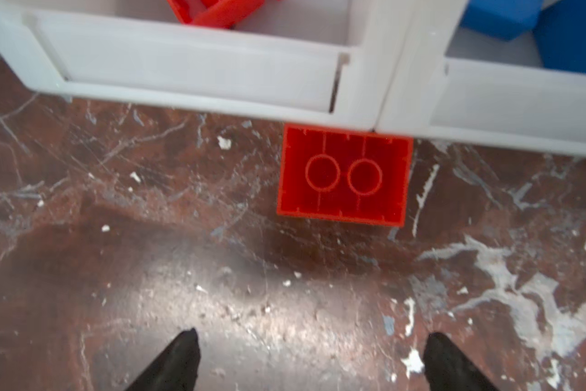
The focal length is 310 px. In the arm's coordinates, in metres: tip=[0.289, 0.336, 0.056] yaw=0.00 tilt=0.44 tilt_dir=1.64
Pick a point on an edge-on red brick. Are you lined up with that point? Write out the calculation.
Edge-on red brick: pixel (344, 176)
Going straight down, the gripper lands at: (308, 285)
Offset right in the picture ~ 0.014 m
Offset up in the picture ~ 0.048 m
Picture right, in the arm's axes = (cos(yaw), sin(yaw)) = (cos(0.00), sin(0.00)) = (1.000, 0.000)
Picture up, in the arm's axes = (-sin(yaw), cos(yaw)) = (0.000, 1.000)
Move = offset right * picture right + offset up * picture up = 0.014 * (1.000, 0.000) + 0.048 * (0.000, 1.000) = (0.014, 0.048) m
Target = tip + move = (0.289, 0.336) + (0.014, 0.048) = (0.303, 0.384) m
Distance to move = sqrt(0.014**2 + 0.048**2) = 0.050 m
Lined up (within 0.02 m)? 0.050 >= 0.02, so no
